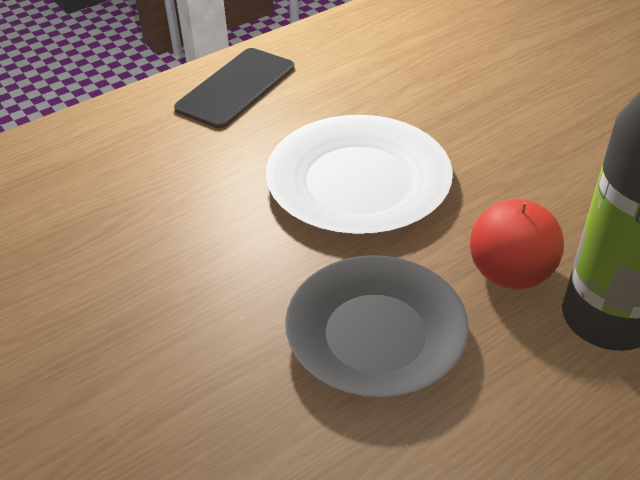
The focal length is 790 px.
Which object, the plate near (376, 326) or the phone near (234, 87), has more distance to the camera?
phone
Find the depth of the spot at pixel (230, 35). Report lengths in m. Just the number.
2.568
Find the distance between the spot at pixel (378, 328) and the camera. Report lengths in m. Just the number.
0.644
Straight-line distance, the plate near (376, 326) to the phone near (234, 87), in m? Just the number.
0.376
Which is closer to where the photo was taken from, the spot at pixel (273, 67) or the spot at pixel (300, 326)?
spot at pixel (300, 326)
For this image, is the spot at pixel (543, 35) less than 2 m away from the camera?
Yes.
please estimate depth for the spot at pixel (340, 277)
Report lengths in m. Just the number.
0.672
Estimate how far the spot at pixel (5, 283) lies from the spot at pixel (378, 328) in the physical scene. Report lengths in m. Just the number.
0.330
